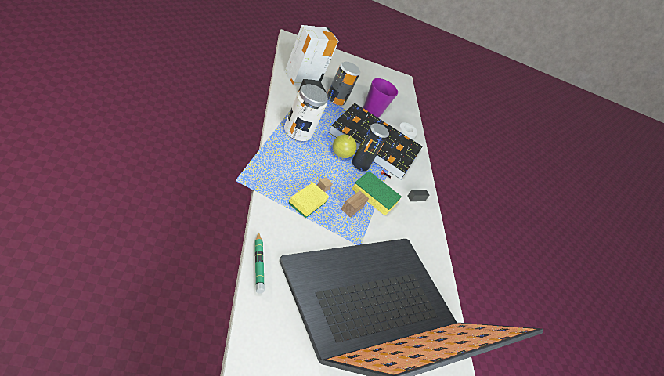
- point (465, 327) depth (from camera) (metres): 1.01
- the can located at (343, 83) z-depth (metres): 1.46
- the box located at (311, 54) z-depth (metres): 1.44
- distance to point (146, 224) minus distance to point (370, 368) (metres): 1.15
